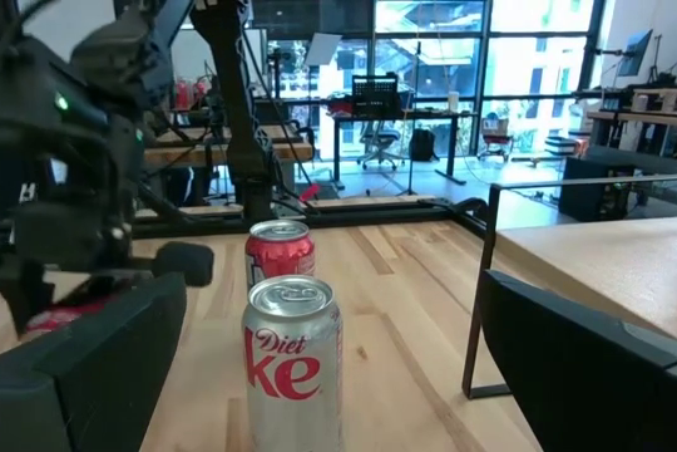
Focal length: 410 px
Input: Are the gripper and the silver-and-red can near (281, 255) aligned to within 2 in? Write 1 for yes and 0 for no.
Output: 0
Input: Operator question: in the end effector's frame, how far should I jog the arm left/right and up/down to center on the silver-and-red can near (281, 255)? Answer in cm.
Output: left 2.9, then down 9.4
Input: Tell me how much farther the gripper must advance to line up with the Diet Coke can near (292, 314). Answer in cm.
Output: 10.6
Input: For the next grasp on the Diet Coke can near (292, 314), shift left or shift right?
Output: left
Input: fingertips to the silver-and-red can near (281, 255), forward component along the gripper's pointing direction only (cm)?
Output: 22.8
